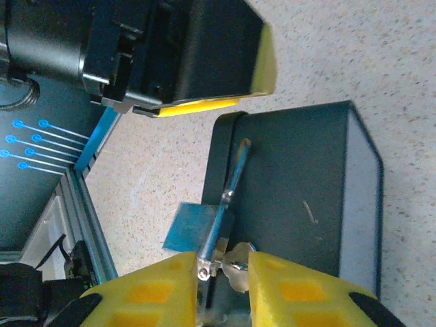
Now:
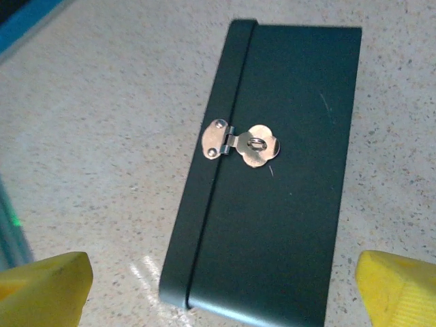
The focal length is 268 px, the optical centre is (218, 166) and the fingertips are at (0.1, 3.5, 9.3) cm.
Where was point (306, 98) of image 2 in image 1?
[290, 207]
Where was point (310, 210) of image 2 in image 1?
out of view
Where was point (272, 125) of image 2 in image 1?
[256, 239]
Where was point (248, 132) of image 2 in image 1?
[232, 251]
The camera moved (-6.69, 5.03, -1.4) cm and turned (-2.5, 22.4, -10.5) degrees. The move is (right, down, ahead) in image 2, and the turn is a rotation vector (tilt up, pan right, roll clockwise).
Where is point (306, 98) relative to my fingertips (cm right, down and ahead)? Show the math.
In image 1: (290, 207)
Lens distortion: small
Corrected for the turn = (290, 207) rotated by (2.5, -22.4, 10.5) degrees = (176, 197)
Parallax in x = 176 − 306 = -130 px
Pixels from centre = 176 − 218 = -42 px
Depth = (focal length × move right − pixels from centre × move ahead) / parallax = (268 × (-6.69) − (-42) × (-1.4)) / (-130) = (-1792.92 − 58.8) / (-130) = -1851.72 / (-130) = 14.2 cm
Right of the camera = (x − centre x) × depth / focal length = (306 − 218) × 14.2 / 268 = 4.7 cm
Down from the camera = (y − centre y) × depth / focal length = (98 − 166) × 14.2 / 268 = -3.6 cm
From the fingertips = (right, down, depth) − fingertips = (4.7, -3.6, 14.2) − (0.1, 3.5, 9.3) = (4.6, -7.1, 4.9) cm
Between the fingers? no
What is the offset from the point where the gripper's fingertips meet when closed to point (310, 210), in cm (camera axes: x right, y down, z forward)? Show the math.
In image 1: out of view, so can't triangulate
Depth ≈ 12.4 cm
Right of the camera = (x − centre x) × depth / focal length = (310 − 218) × 12.4 / 268 = 4.3 cm
Down from the camera = (y − centre y) × depth / focal length = (210 − 166) × 12.4 / 268 = 2.0 cm
From the fingertips = (right, down, depth) − fingertips = (4.3, 2.0, 12.4) − (0.1, 3.5, 9.3) = (4.2, -1.5, 3.1) cm
Between the fingers? no
